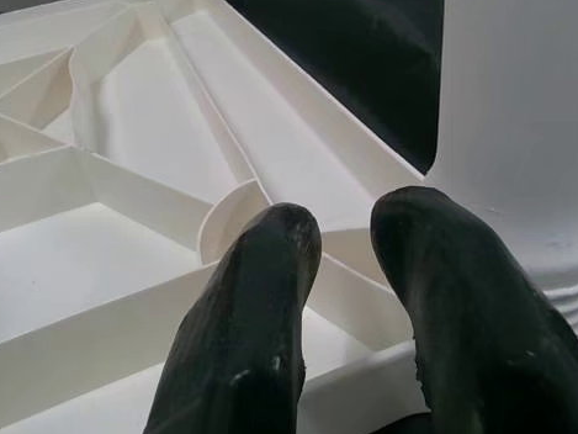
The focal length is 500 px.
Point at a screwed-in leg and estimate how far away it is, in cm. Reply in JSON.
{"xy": [483, 327], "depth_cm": 6.2}
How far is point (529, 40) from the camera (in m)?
0.090
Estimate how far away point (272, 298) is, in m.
0.065
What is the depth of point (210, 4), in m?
0.417
